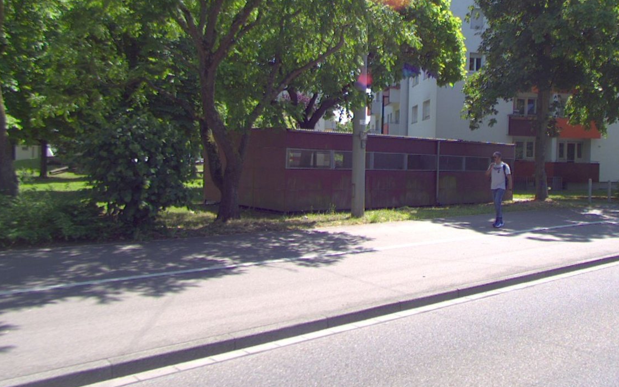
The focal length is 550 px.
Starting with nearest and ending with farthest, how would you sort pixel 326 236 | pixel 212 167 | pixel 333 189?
pixel 326 236 < pixel 212 167 < pixel 333 189

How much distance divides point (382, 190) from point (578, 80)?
25.0 ft

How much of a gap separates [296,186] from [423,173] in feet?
17.3

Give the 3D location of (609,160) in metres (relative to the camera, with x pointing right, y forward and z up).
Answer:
(18.88, 33.76, 1.99)

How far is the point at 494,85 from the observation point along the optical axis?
18.9m

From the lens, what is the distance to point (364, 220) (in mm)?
12450

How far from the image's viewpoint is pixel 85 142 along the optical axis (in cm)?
945

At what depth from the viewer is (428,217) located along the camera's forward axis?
13513 mm

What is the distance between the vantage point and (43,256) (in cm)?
766

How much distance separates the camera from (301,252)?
851cm

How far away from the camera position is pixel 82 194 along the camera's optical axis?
9.27 metres

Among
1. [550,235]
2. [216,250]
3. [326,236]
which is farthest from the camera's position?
[550,235]

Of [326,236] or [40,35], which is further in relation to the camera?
[40,35]

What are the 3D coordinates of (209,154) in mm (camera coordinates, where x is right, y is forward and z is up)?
(-2167, 12058, 827)

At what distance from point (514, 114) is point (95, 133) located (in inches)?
1114

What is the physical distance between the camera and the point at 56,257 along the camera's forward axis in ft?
25.0

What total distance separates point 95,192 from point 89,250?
53.8 inches

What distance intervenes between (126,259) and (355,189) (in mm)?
7095

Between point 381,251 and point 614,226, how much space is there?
7.57m

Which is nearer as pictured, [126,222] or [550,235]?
[126,222]

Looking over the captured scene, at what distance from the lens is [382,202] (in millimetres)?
17251

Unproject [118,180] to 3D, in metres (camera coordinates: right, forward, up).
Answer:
(-3.15, 9.30, 0.21)

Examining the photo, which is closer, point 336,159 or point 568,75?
point 336,159
